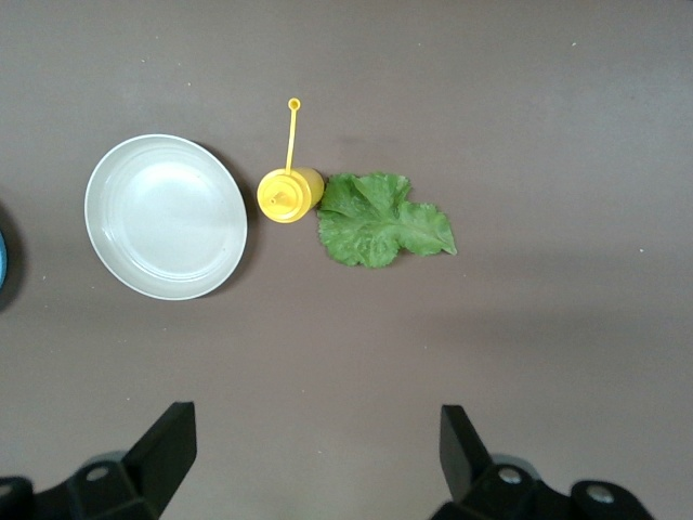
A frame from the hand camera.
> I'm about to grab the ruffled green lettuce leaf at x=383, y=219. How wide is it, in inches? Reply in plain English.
The span of the ruffled green lettuce leaf at x=383, y=219 from edge to edge is 4.1 in.
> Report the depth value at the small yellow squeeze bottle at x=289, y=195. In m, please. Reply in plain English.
The z-distance from the camera to the small yellow squeeze bottle at x=289, y=195 is 0.354 m.
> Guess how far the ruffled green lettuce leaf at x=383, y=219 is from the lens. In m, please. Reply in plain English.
The ruffled green lettuce leaf at x=383, y=219 has a depth from the camera of 0.496 m.
